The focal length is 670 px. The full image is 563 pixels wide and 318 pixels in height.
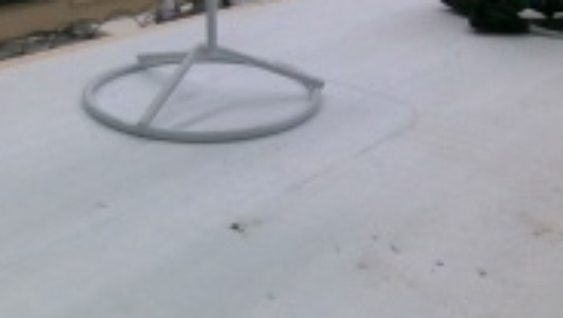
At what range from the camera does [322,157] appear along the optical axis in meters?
0.318

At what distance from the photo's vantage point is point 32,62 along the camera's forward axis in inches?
16.97

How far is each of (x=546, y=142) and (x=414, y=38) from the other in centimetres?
19.1

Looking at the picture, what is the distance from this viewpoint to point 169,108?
0.367 meters

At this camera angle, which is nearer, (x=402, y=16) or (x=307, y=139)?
(x=307, y=139)

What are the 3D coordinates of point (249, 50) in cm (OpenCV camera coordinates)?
(-2.4, -7.8, 47.3)

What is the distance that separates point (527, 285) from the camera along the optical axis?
0.233 metres

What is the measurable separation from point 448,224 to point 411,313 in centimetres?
6.0

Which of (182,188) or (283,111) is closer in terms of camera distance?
(182,188)

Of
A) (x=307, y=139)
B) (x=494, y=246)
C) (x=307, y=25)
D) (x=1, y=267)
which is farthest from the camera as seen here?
(x=307, y=25)

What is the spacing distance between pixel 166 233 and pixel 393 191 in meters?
0.099

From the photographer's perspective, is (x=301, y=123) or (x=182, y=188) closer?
(x=182, y=188)

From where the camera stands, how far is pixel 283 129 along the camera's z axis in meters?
0.343

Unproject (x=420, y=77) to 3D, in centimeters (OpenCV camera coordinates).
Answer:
(8.6, -5.2, 42.8)

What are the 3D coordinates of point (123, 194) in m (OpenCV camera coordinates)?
(-0.067, 0.015, 0.277)

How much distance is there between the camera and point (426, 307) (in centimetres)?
22.0

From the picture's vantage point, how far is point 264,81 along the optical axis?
0.415 metres

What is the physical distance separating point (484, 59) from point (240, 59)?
0.169 meters

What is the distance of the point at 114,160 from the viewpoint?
12.05 inches

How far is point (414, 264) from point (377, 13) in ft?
1.248

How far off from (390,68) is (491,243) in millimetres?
207

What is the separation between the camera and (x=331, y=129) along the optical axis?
13.72 inches

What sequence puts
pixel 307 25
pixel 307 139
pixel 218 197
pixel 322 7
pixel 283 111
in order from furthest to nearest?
pixel 322 7 > pixel 307 25 > pixel 283 111 > pixel 307 139 > pixel 218 197
